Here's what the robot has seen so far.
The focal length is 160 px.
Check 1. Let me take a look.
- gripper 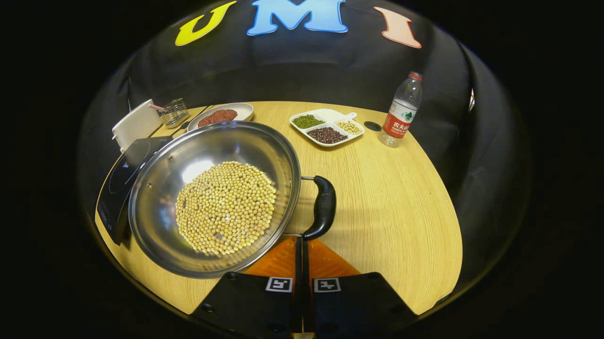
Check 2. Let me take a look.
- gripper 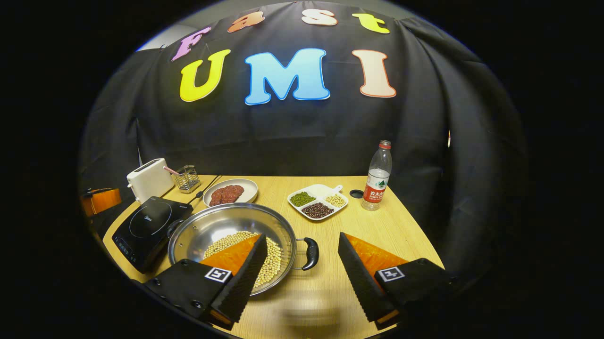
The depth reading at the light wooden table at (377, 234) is 0.314 metres.
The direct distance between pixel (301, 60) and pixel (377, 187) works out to 0.619 metres.
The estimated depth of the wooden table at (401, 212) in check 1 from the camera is 0.205 metres.
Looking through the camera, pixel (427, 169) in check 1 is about 0.276 metres away.
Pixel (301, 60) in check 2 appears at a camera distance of 0.464 metres.
